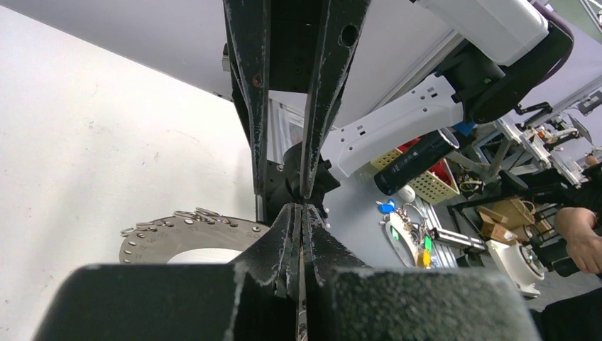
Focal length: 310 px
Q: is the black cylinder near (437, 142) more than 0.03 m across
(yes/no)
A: Yes.
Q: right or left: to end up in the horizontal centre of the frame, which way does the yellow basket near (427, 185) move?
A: Left.
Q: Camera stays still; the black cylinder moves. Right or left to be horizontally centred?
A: Left.
